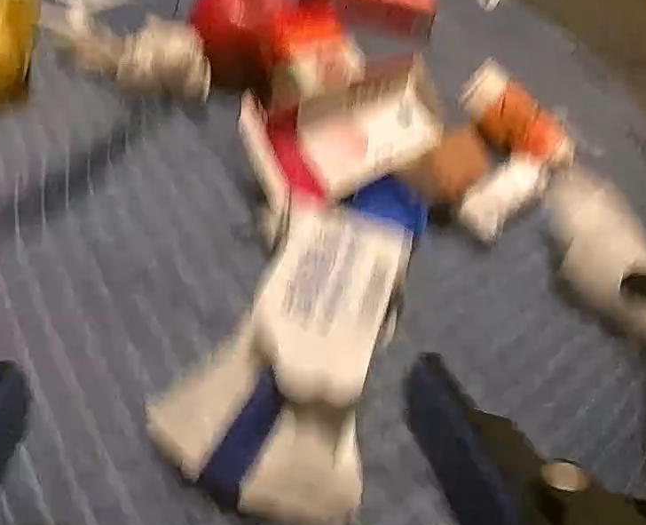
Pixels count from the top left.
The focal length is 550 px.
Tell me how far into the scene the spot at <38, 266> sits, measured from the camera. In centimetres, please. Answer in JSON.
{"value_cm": 19.5}
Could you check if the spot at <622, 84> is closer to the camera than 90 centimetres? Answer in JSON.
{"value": true}
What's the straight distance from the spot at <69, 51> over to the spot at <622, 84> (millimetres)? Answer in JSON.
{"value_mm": 635}
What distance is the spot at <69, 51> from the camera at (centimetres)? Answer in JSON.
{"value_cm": 28.5}
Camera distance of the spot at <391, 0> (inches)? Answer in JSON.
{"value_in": 17.8}
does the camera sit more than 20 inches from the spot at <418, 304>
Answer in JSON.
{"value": false}
